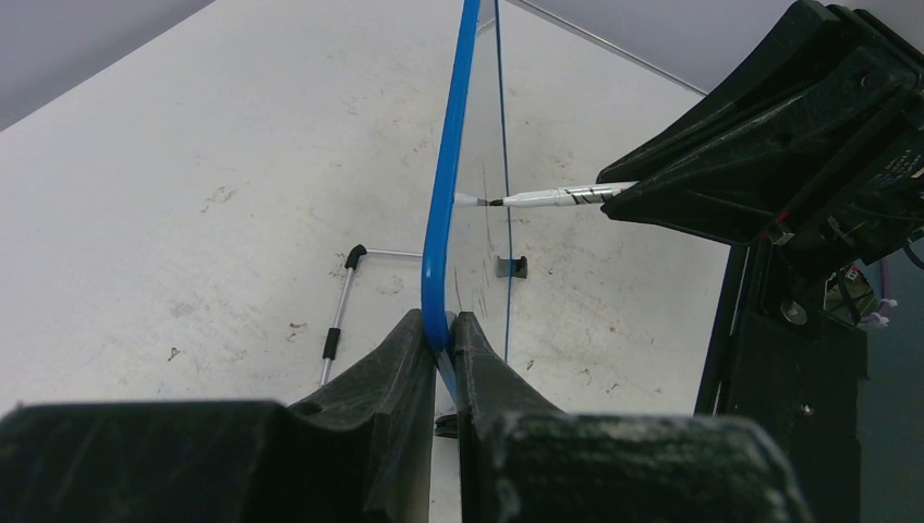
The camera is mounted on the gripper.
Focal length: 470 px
**Question:** is the marker located at x=582, y=195 on the gripper's right side
**Answer:** Yes.

**Question:** How far forward along the gripper's axis does the marker located at x=582, y=195 sit relative to the gripper's fingertips, in metres?
**Answer:** About 0.100 m.

